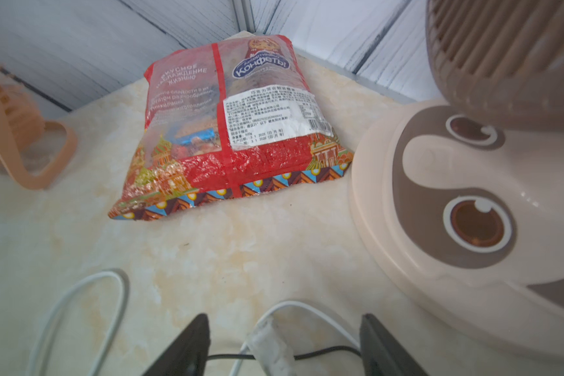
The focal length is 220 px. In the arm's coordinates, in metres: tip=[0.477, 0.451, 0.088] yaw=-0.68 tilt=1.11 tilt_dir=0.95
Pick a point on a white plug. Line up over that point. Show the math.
White plug: at (272, 347)
Going straight down, the gripper lands at: (298, 332)
Offset right in the picture ≈ -0.017 m
Offset up in the picture ≈ -0.007 m
Picture right, in the arm's axes = (cos(yaw), sin(yaw)) = (cos(-0.68), sin(-0.68)) = (0.778, -0.629)
Picture up, in the arm's axes = (-sin(yaw), cos(yaw)) = (0.629, 0.778)
Move = offset right · picture right + offset up · picture up = -0.017 · (0.778, -0.629) + (-0.007) · (0.629, 0.778) = (-0.018, 0.005) m
Goal = tip + move = (0.477, 0.451) + (-0.018, 0.005) = (0.459, 0.456) m
Distance to move = √((-0.018)² + 0.005²) = 0.019 m
Lined up to begin with (within 0.02 m)? 0.019 < 0.02, so yes
